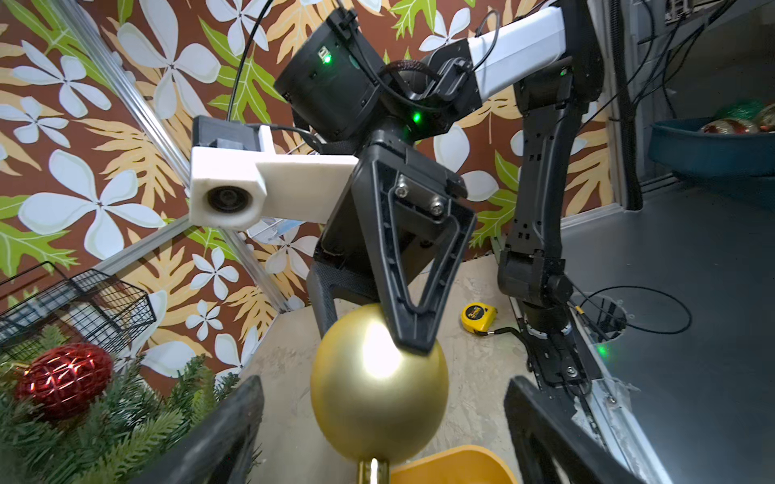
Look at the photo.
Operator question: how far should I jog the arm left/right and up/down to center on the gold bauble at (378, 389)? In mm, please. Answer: Left 3 millimeters / up 5 millimeters.
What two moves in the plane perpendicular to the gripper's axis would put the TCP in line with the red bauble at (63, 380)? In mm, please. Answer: Left 250 millimeters / down 98 millimeters.
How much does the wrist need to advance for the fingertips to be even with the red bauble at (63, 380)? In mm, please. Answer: 79 millimeters.
